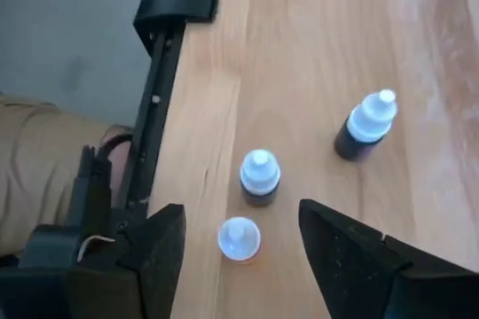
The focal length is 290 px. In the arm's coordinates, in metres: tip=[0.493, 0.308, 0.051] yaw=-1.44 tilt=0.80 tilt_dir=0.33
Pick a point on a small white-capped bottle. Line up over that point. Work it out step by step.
Small white-capped bottle: at (239, 231)
Spot straight below the gripper: (245, 212)
Error right in the image ≈ -0.003 m
Error up in the image ≈ -0.008 m
Image right, in the arm's axes = (cos(yaw), sin(yaw)) = (cos(-1.44), sin(-1.44)) = (0.130, -0.991)
Image up, in the arm's axes = (-sin(yaw), cos(yaw)) = (0.991, 0.130)
Move = error right · image right + error up · image up = -0.003 · (0.130, -0.991) + (-0.008) · (0.991, 0.130) = (-0.008, 0.002) m
New position = tip + move = (0.493, 0.308) + (-0.008, 0.002) = (0.485, 0.310) m
Length of the move = √((-0.008)² + 0.002²) = 0.008 m
Lined up before moving (within 0.02 m)? 0.008 < 0.02, so yes
